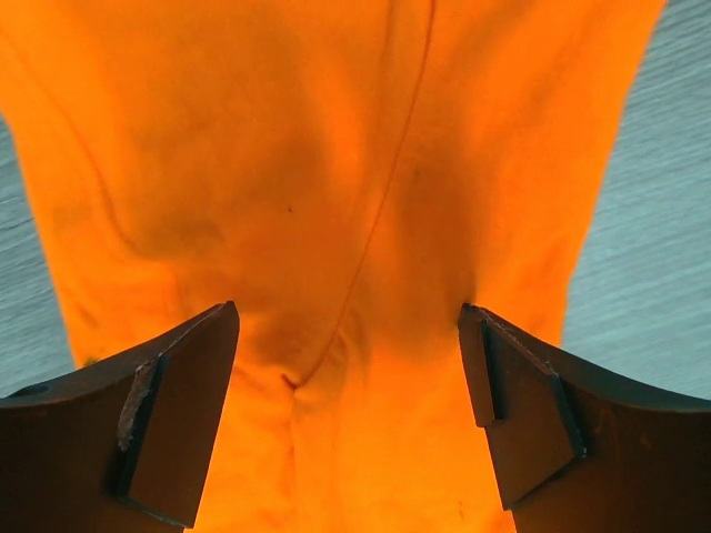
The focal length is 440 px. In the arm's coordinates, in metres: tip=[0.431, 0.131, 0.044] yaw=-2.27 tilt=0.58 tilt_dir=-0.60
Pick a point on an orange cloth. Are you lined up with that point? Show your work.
Orange cloth: at (357, 169)
Going straight down, the gripper lands at: (352, 302)
Offset right in the image ≈ 0.001 m
Offset up in the image ≈ 0.048 m
Image right, in the arm's axes = (cos(yaw), sin(yaw)) = (cos(-2.27), sin(-2.27)) = (-0.644, -0.765)
Image up, in the arm's axes = (-sin(yaw), cos(yaw)) = (0.765, -0.644)
Move = offset right × image right + offset up × image up = 0.001 × (-0.644, -0.765) + 0.048 × (0.765, -0.644) = (0.036, -0.032) m
New position = tip + move = (0.431, 0.131) + (0.036, -0.032) = (0.467, 0.099) m
Distance to move = √(0.036² + (-0.032)²) = 0.048 m
Lined up (within 0.02 m)? 0.048 ≥ 0.02, so no
